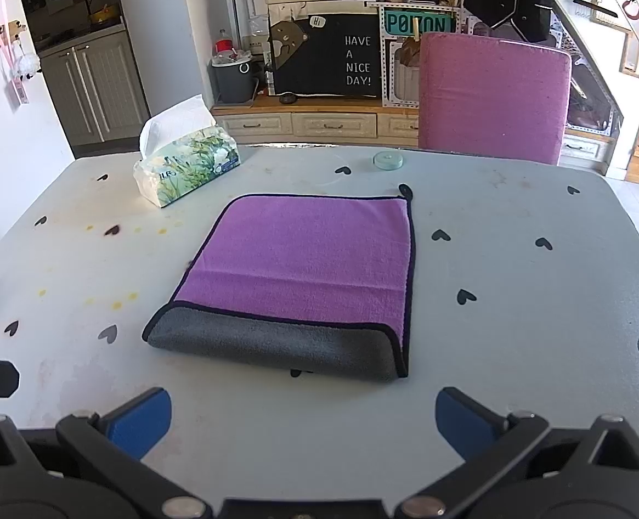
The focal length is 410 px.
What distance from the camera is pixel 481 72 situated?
1640 mm

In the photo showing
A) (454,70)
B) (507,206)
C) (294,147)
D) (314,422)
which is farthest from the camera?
(454,70)

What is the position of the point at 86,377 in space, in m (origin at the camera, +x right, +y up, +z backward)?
(-0.277, -0.137, -0.414)

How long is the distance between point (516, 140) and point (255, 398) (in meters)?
1.900

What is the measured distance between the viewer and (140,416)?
102 millimetres

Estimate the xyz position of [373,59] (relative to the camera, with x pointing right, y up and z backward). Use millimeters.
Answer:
(290, 1069, -1984)

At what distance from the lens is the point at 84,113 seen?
2.405 m

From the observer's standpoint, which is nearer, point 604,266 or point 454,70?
point 604,266

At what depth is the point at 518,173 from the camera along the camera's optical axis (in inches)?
26.40

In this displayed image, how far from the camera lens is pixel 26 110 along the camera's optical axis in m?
1.042

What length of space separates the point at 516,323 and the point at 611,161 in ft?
7.445

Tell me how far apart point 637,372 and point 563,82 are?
5.821 ft

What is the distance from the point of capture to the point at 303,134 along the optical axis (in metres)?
2.290

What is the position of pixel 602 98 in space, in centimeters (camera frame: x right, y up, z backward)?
(157.0, 92.5, -174.0)

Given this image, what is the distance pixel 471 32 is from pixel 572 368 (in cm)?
187.6

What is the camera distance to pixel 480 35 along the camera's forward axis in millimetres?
1685

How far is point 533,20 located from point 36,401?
223.6 centimetres

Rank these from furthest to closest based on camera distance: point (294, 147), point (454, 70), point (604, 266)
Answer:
point (454, 70), point (294, 147), point (604, 266)

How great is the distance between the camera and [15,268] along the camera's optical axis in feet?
1.892

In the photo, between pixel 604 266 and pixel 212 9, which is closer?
pixel 604 266

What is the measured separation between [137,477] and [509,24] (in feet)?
7.152

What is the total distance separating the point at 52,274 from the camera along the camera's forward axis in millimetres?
557

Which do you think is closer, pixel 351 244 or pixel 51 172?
pixel 351 244
